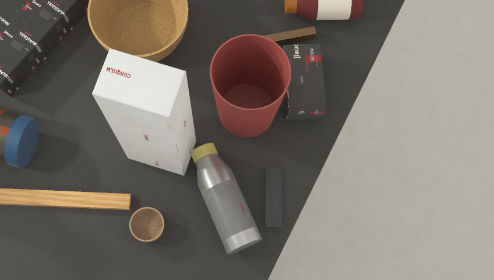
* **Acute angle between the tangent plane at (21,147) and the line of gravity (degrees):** 0
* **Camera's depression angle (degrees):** 74
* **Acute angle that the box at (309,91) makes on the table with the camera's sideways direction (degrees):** 86
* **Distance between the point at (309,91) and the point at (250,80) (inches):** 3
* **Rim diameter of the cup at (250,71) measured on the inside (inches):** 3
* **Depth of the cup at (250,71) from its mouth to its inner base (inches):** 5
